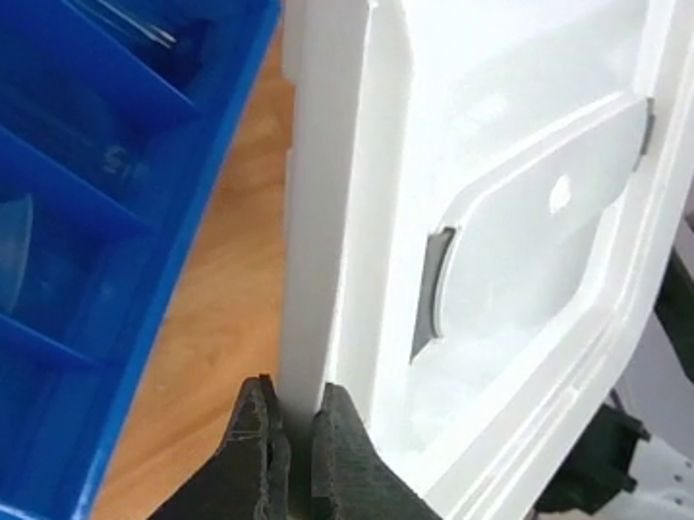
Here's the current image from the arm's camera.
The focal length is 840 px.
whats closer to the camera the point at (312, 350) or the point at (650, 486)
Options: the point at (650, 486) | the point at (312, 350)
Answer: the point at (312, 350)
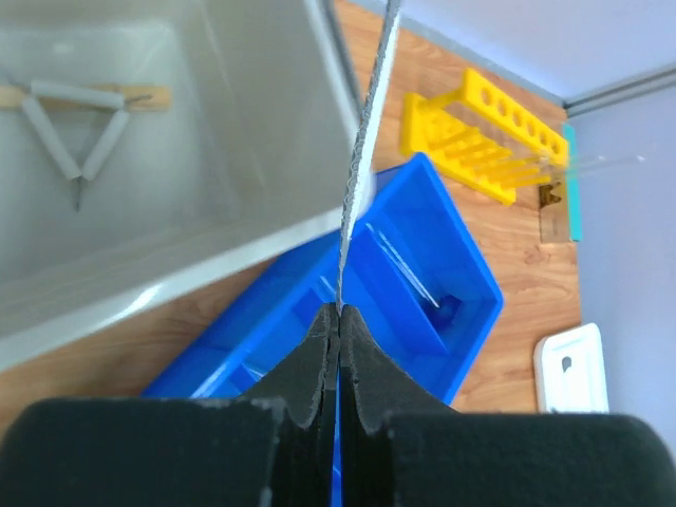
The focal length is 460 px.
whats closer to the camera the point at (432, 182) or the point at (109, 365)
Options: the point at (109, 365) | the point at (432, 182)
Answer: the point at (109, 365)
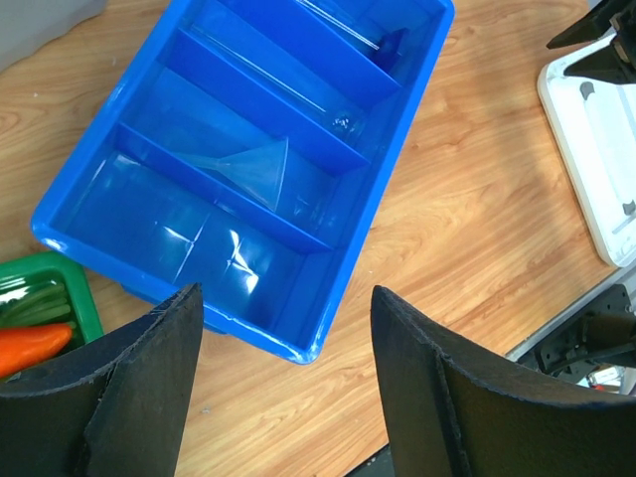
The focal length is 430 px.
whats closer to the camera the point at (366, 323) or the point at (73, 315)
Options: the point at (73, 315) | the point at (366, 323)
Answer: the point at (73, 315)
